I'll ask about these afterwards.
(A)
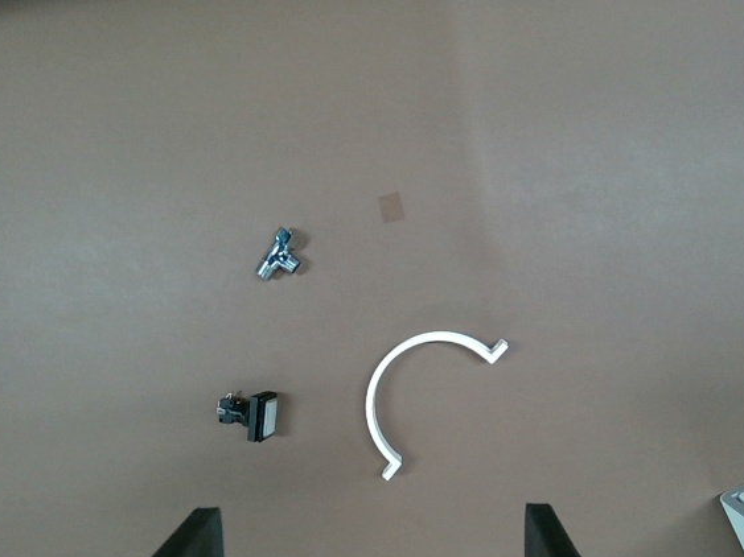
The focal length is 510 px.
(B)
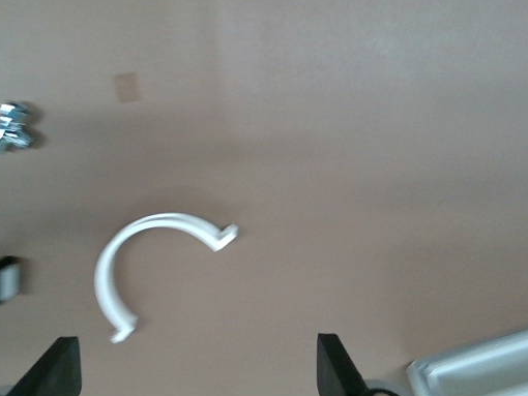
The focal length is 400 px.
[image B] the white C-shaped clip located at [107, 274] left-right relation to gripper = left
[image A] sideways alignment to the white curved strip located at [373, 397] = left by 2.9 centimeters
